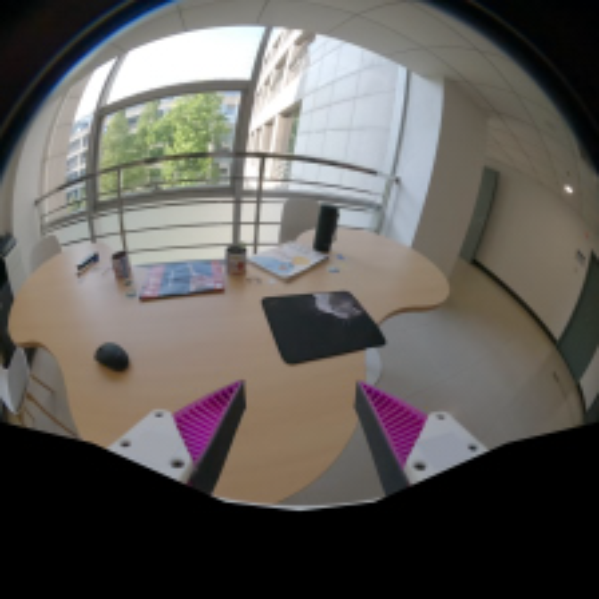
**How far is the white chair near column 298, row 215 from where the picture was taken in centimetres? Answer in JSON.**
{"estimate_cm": 162.6}

